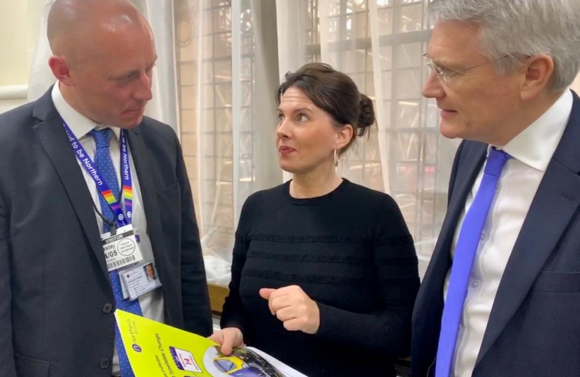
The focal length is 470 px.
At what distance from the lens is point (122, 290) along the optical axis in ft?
3.95

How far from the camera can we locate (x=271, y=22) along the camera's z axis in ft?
6.77

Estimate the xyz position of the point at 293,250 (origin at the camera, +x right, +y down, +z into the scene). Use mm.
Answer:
(9, 178, 1345)

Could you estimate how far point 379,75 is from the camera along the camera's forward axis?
166 centimetres

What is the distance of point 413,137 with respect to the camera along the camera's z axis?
170 cm

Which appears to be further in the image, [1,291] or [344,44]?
[344,44]

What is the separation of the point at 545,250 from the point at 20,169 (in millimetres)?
1133

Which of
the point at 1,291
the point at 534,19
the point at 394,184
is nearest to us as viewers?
the point at 534,19

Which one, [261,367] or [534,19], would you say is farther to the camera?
[261,367]

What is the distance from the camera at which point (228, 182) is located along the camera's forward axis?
2221 millimetres

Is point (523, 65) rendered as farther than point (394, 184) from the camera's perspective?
No

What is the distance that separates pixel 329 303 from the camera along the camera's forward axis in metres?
1.29

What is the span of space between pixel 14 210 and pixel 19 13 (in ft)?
7.01

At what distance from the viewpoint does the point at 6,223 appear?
3.57 ft

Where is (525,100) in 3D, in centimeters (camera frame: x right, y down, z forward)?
(44, -17, 89)

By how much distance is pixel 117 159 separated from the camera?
4.22 ft

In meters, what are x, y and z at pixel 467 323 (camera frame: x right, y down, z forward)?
(0.37, 0.28, 0.99)

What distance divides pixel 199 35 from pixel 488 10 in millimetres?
1571

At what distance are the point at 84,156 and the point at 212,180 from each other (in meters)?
1.05

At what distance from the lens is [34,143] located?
115 cm

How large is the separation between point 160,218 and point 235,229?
2.95 feet

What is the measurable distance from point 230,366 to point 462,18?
2.94 feet

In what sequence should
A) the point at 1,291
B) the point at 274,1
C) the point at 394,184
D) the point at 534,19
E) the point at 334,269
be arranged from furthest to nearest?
the point at 274,1, the point at 394,184, the point at 334,269, the point at 1,291, the point at 534,19
